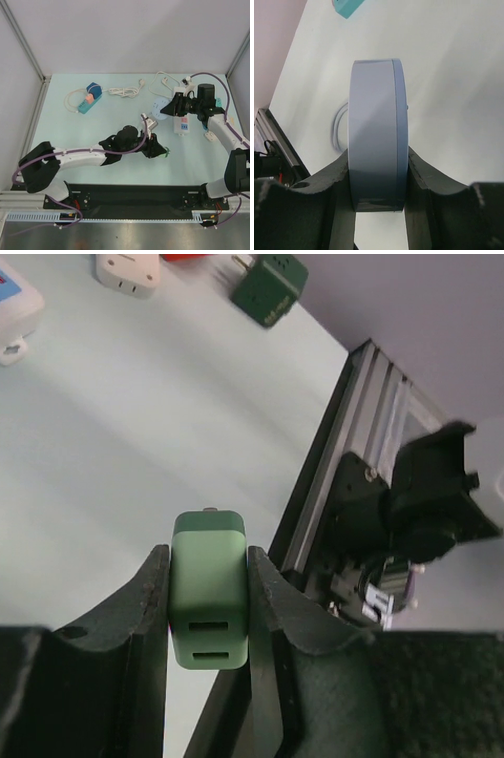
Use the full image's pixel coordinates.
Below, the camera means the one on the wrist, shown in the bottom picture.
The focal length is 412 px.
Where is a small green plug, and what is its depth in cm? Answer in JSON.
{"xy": [209, 606], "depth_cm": 12.2}
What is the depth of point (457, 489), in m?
0.278
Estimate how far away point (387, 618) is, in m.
0.412
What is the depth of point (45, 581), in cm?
26.4
